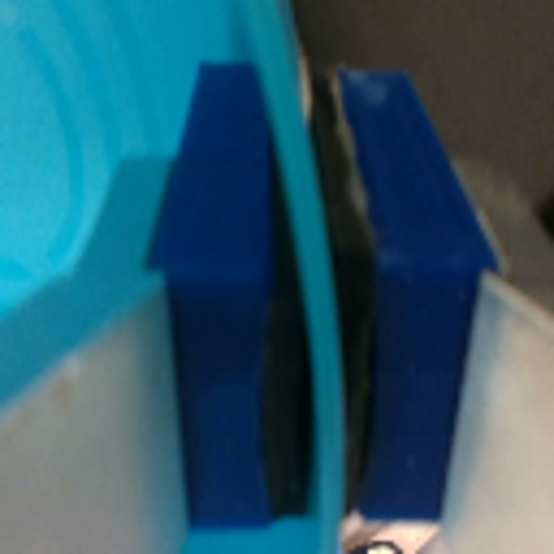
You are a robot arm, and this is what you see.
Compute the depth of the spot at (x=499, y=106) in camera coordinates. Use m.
Maybe 0.508 metres.

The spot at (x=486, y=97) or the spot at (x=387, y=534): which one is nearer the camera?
That's the spot at (x=486, y=97).

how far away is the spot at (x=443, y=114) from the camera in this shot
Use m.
Roughly 0.568 metres from the viewpoint.

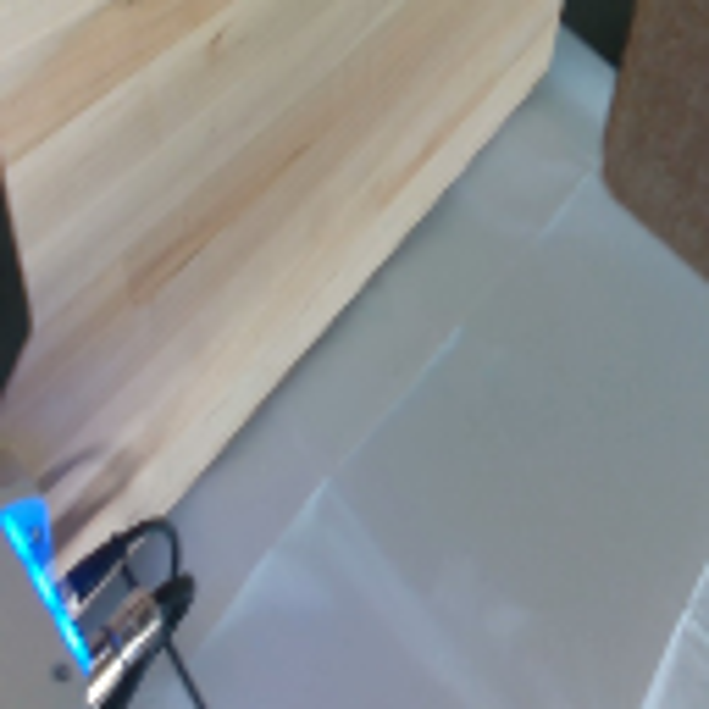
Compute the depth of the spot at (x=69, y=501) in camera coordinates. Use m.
Maybe 0.416 metres.

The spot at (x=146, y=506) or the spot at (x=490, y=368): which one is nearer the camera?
That's the spot at (x=146, y=506).

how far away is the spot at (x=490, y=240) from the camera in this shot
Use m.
Roughly 0.656 metres from the viewpoint.

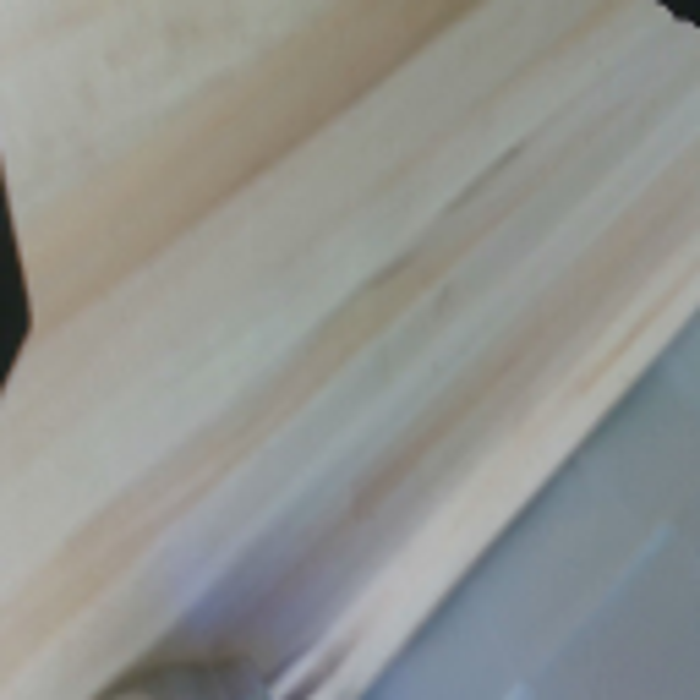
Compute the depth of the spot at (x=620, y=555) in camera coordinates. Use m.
Maybe 0.562 metres.

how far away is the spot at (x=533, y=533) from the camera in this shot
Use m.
Roughly 0.573 metres from the viewpoint.

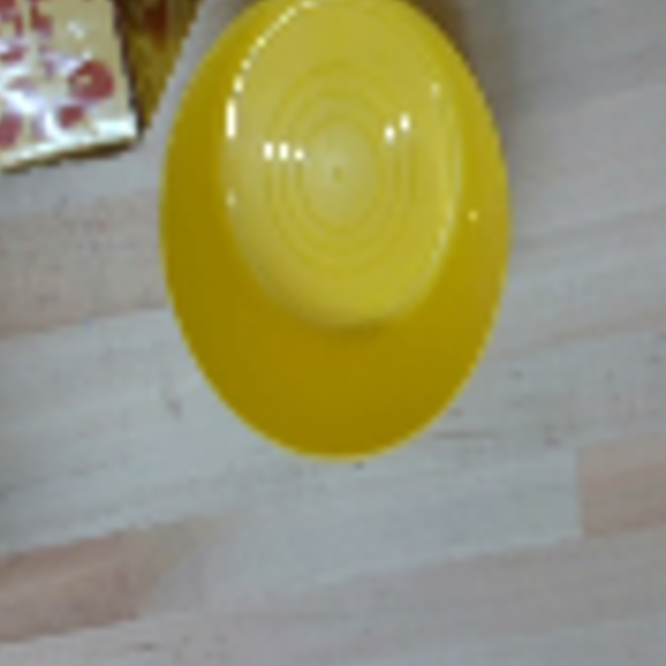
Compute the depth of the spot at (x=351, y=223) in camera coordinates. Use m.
Maybe 0.337 metres.

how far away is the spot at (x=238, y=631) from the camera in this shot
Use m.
Roughly 0.407 metres from the viewpoint.

